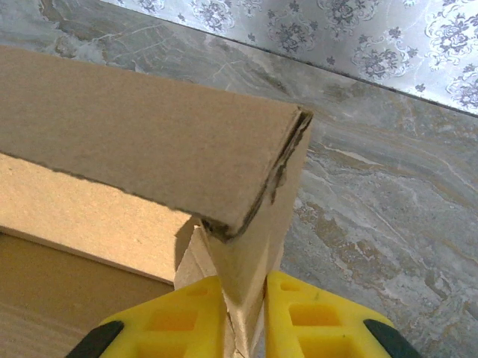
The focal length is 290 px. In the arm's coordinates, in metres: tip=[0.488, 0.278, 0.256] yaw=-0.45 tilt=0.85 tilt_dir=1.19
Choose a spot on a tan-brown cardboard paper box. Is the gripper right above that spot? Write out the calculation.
Tan-brown cardboard paper box: at (122, 160)
Where the gripper would land: (261, 298)
Gap right in the image: about -0.020 m
Gap up in the image: about 0.023 m
Image right, in the arm's axes = (cos(yaw), sin(yaw)) = (cos(-0.45), sin(-0.45)) = (0.900, -0.435)
Image up, in the arm's axes = (-sin(yaw), cos(yaw)) = (0.435, 0.900)
Move = gap right * image right + gap up * image up = -0.020 * (0.900, -0.435) + 0.023 * (0.435, 0.900) = (-0.008, 0.029) m
Goal = tip + move = (0.488, 0.278) + (-0.008, 0.029) = (0.480, 0.307) m
Length of the move = sqrt((-0.008)^2 + 0.029^2) = 0.030 m
Lined up (within 0.02 m)? 0.030 >= 0.02, so no
